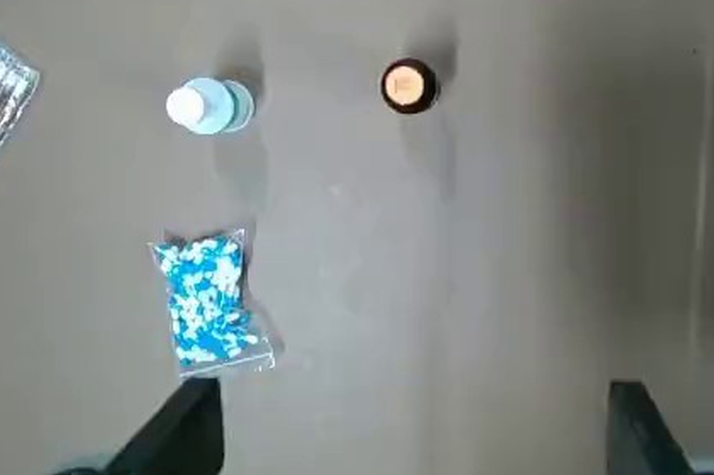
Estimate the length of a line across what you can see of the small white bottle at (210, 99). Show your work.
True span ≈ 4.4 cm
Edge pixels: (210, 78), (210, 133)
Span in pixels = 133 − 78 = 55 px
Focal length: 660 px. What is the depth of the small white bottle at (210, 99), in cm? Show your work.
Depth = focal length × true span / span in pixels = 660 × 4.4 / 55 = 52.8 cm
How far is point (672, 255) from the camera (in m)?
0.606
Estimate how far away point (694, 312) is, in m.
0.611
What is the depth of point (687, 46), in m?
0.587
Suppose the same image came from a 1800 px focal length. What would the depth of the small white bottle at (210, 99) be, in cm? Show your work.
Depth = focal length × true span / span in pixels = 1800 × 4.4 / 55 = 144.0 cm
